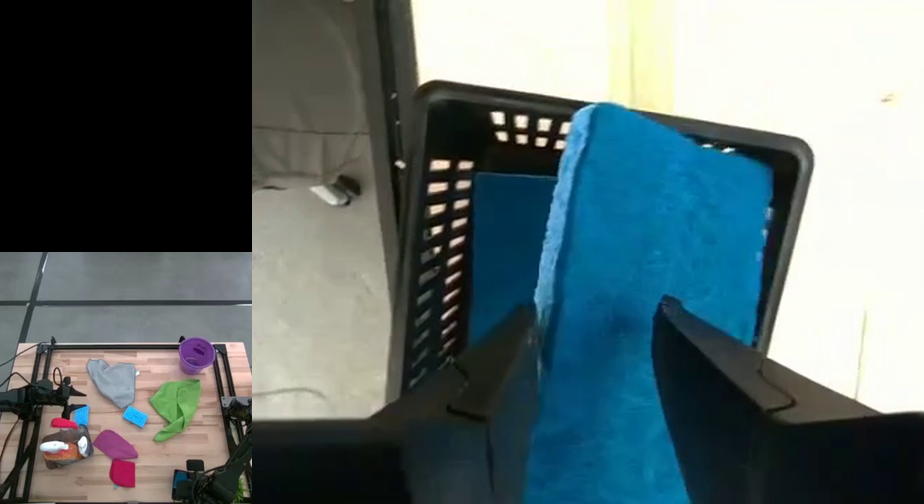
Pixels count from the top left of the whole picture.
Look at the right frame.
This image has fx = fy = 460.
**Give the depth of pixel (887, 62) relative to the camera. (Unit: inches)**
7.4 in

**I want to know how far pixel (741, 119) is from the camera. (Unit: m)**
0.189 m

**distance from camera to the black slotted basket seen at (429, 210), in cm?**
13.3 cm

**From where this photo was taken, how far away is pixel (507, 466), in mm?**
72 mm

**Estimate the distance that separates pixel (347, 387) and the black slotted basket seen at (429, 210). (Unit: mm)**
1051 mm

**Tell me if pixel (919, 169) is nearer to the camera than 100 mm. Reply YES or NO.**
NO

